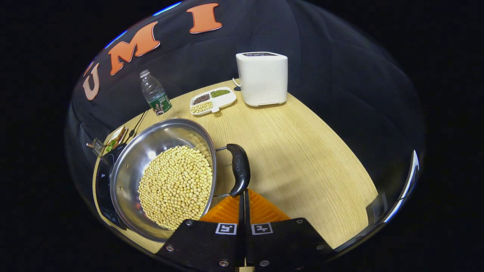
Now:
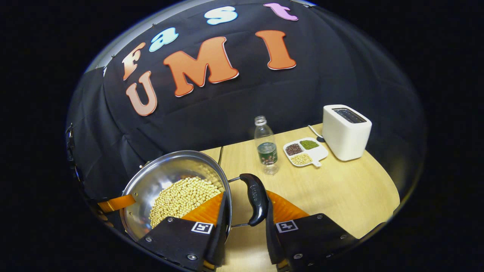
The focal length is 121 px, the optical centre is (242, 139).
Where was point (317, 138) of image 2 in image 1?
[235, 87]
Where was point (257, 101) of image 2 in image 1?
[176, 62]
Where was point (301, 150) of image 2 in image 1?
[208, 99]
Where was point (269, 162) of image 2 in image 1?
[159, 111]
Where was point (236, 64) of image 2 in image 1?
[159, 37]
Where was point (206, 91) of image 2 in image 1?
[132, 65]
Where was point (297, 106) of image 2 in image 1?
[221, 62]
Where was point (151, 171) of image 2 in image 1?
moved
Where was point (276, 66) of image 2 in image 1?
[199, 30]
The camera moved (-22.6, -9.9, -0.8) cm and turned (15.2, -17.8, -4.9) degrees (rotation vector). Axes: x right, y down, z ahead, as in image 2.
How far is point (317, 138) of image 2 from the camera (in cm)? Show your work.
Match in image 1: (235, 87)
Lens distortion: too large to triangulate
Depth by eye: about 49.4 cm
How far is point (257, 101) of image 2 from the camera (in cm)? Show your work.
Match in image 1: (176, 62)
Lens distortion: too large to triangulate
Depth by eye: about 63.2 cm
